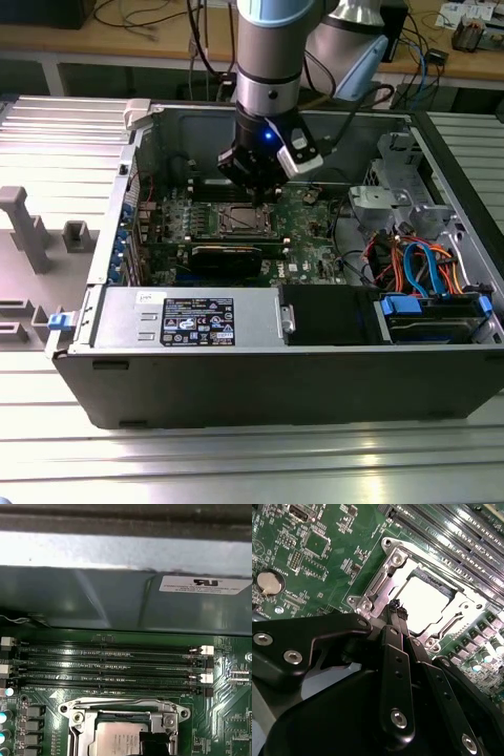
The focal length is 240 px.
Input: Is it the cpu cover located at (124, 707) or the case wall located at (124, 595) that's farther from the camera?
(a) the cpu cover
(b) the case wall
Output: a
Input: Is pixel (39, 627) nearer than 10 in to the camera or not?
(a) No
(b) Yes
Output: b
Input: Compute the depth of pixel (61, 669) in camera coordinates.
(a) 3.6 in
(b) 7.5 in
Output: b
Input: Pick the nearer of pixel (217, 583) and pixel (71, 672).
(a) pixel (71, 672)
(b) pixel (217, 583)
Output: b
Input: What's the as-the-crow-flies distance from the case wall located at (124, 595) to pixel (98, 692)?
(a) 2.6 in
(b) 4.3 in
Output: b
Input: does pixel (11, 658) sit further than 17 in away from the lens
(a) No
(b) Yes
Output: a
